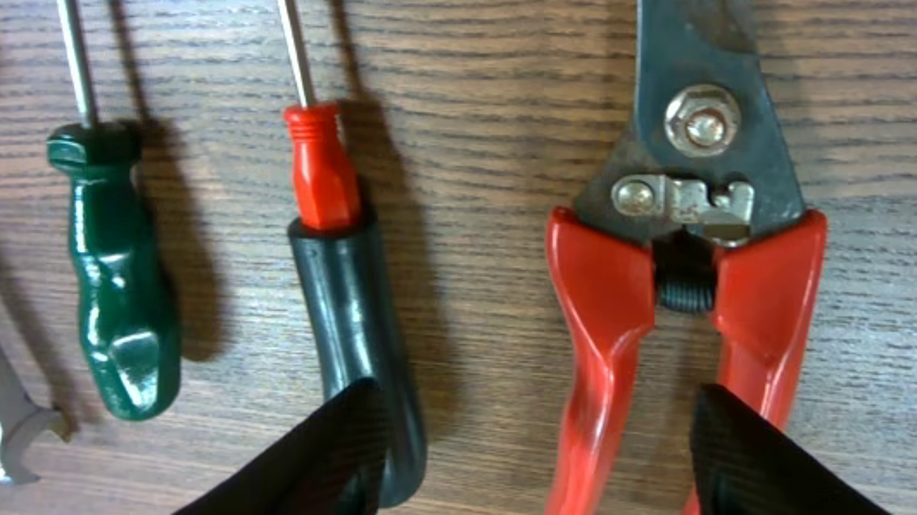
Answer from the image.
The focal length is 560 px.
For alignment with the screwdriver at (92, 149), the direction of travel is left.
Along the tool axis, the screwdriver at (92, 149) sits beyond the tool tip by 0.034 m.
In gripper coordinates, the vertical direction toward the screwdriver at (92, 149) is up.
